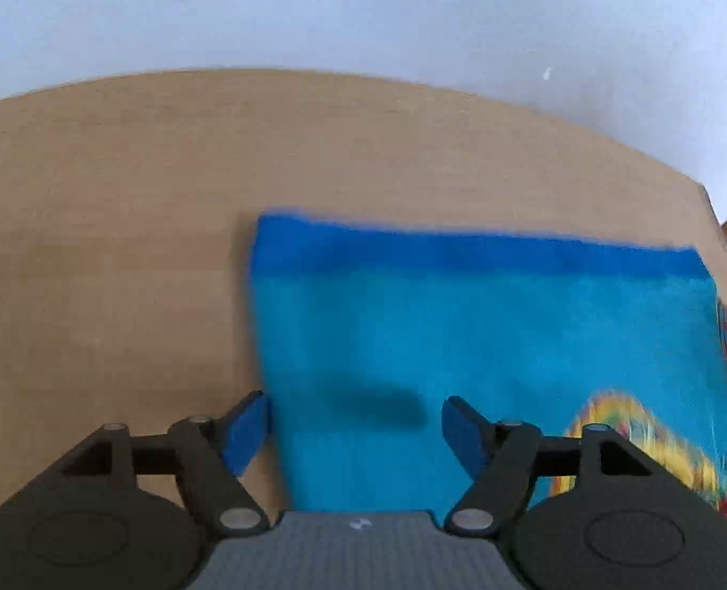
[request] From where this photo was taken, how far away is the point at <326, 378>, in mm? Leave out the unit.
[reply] 167
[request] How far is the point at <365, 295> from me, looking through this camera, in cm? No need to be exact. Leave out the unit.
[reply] 19
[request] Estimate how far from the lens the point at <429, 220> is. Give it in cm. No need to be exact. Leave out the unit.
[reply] 23
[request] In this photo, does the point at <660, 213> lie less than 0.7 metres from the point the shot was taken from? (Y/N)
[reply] Y
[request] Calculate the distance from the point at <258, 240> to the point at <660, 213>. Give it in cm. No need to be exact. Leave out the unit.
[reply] 43
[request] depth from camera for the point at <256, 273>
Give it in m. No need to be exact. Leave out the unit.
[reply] 0.19
